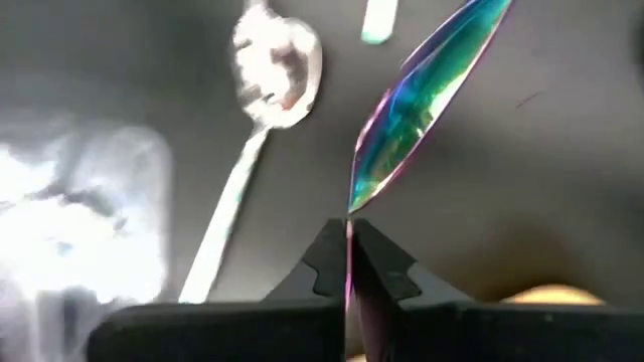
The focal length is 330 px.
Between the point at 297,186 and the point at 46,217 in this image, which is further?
the point at 46,217

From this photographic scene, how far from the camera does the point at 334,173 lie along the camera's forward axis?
0.204 metres

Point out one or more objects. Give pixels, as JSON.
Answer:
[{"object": "iridescent spoon", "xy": [418, 101]}]

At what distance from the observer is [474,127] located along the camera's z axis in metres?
0.178

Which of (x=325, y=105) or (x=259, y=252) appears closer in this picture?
(x=325, y=105)

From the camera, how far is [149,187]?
23.8 centimetres

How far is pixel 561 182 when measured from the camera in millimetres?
175

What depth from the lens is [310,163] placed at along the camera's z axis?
0.206 meters

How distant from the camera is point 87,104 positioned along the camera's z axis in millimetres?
233

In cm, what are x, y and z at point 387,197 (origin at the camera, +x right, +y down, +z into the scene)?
(4.2, 1.0, 20.0)

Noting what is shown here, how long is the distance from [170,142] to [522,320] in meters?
0.231

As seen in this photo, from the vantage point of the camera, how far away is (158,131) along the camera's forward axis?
0.736 feet

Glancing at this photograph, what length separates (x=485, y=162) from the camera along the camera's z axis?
0.182 meters

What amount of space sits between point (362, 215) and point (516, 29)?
13.0 centimetres

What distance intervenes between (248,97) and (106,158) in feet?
0.412

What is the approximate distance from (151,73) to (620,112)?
0.884ft

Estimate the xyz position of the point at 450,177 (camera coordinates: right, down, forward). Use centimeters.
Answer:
(7.5, -0.2, 18.8)

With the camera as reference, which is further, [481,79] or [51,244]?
[51,244]
